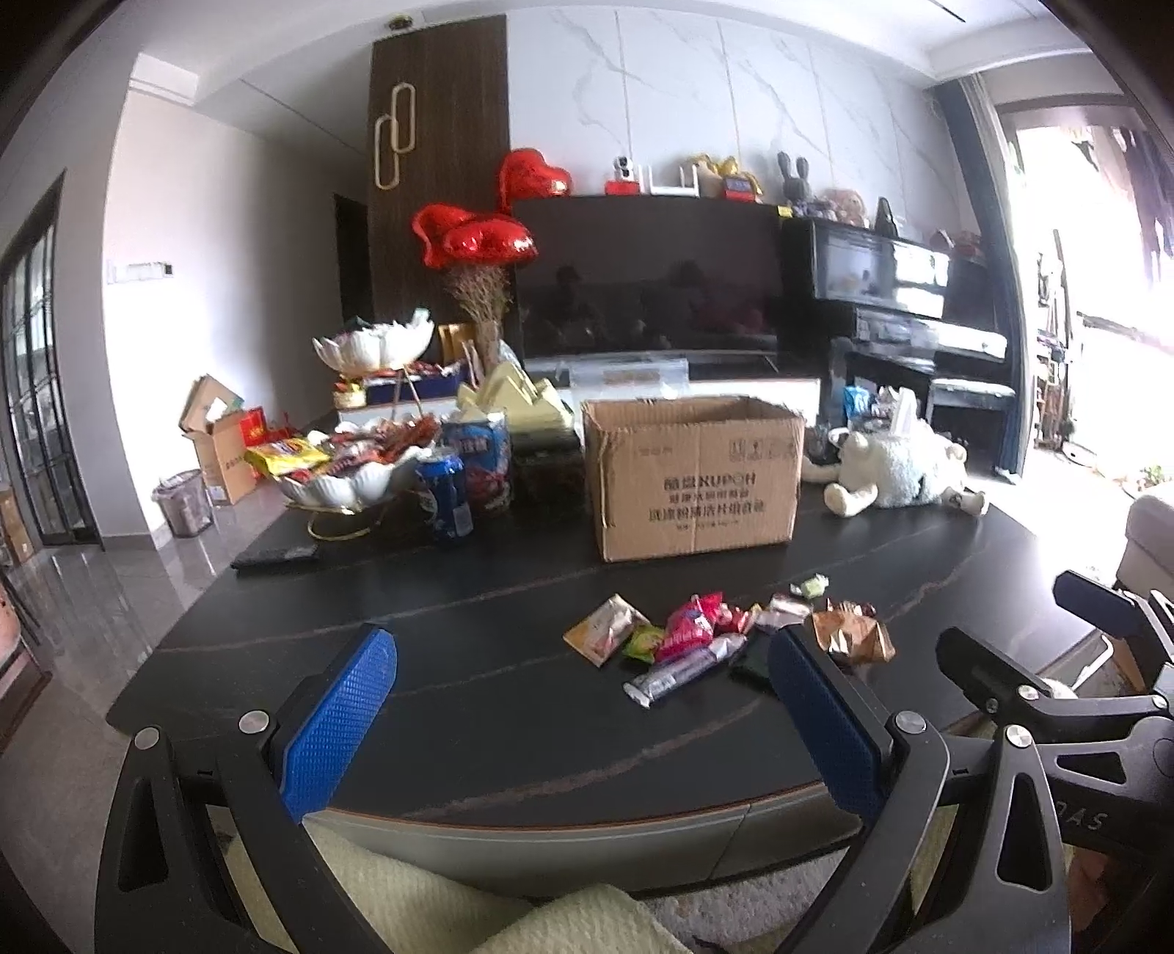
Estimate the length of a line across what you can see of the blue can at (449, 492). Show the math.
True size ~ 5.8 cm
Edge pixels: (420, 498), (466, 490)
Size in pixels = sqrt((466 - 420)**2 + (498 - 490)**2) = 47 px
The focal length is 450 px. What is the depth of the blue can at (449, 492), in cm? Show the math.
Depth = focal length * true size / size in pixels = 450 * 5.8 / 47 = 55.5 cm
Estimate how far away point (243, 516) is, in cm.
166.4
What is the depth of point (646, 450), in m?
0.435
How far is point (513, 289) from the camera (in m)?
1.708
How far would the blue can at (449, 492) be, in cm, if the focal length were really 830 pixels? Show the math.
Depth = focal length * true size / size in pixels = 830 * 5.8 / 47 = 102.4 cm
